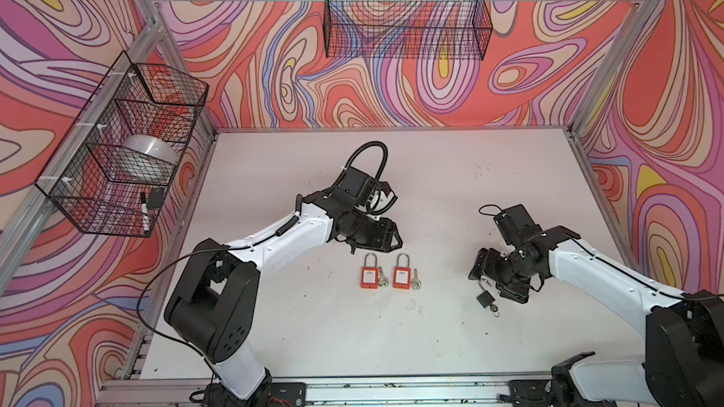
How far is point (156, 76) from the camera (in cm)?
95.7
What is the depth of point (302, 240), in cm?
57.9
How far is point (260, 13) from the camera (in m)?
0.987
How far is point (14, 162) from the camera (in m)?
0.593
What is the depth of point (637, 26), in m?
0.993
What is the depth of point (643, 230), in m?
0.975
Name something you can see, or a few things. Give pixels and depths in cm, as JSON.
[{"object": "white tape roll", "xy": [140, 157], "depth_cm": 70.4}]
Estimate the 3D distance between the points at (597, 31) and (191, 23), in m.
1.077
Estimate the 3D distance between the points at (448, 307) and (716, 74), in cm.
72.5
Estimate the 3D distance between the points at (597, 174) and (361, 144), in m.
0.843
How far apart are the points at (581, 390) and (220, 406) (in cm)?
65.2
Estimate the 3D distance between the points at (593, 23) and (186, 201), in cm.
122.8
